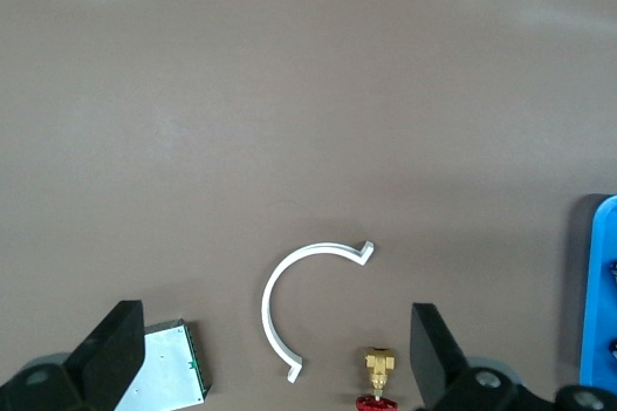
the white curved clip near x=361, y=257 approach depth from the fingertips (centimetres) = 39
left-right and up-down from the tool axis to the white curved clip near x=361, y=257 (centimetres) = right 8; down 10
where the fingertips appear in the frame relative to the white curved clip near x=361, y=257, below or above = below
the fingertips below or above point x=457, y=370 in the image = above
